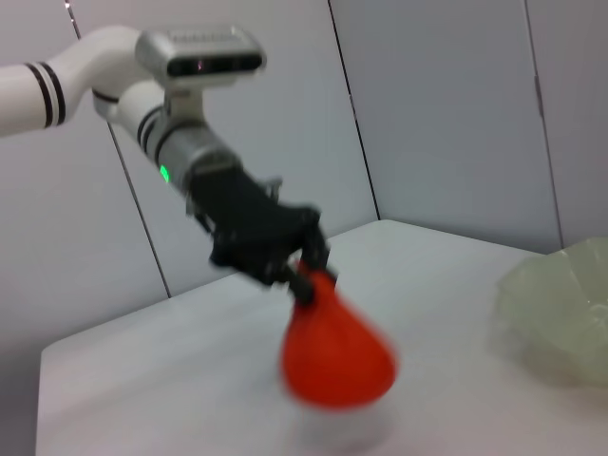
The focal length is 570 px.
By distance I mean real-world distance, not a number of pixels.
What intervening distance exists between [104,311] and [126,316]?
41 millimetres

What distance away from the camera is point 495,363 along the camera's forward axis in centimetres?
50.5

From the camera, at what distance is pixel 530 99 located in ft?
2.217

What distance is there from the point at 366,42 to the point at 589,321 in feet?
1.931

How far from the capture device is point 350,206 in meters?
1.048

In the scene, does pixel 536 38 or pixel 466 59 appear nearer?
pixel 536 38

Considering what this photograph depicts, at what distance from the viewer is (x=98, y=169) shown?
2.832 feet

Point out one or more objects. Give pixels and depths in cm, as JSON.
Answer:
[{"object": "orange", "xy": [335, 351], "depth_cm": 38.5}]

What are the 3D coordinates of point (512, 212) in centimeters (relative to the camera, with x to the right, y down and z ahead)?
(26.8, -2.3, 76.7)

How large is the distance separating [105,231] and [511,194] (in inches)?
23.25

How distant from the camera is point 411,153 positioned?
0.920 metres

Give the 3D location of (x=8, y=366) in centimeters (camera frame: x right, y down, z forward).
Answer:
(-44.4, 20.1, 85.3)

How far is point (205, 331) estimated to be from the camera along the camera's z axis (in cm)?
74.9

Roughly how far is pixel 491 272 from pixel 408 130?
300mm

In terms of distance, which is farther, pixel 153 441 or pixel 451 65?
pixel 451 65

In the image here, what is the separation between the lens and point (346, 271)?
0.830 m

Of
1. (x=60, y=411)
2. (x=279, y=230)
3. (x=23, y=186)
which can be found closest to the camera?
(x=279, y=230)

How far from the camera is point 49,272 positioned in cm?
85.9
